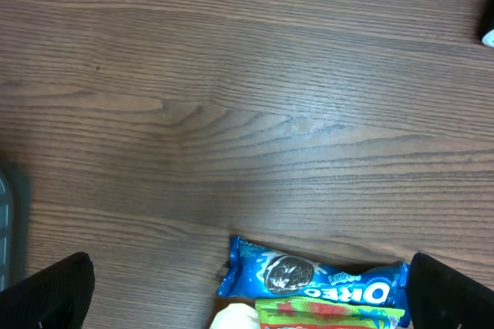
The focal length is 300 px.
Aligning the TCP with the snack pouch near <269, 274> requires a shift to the right.
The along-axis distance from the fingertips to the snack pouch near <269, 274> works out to 13 centimetres.
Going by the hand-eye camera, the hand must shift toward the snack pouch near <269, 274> down.
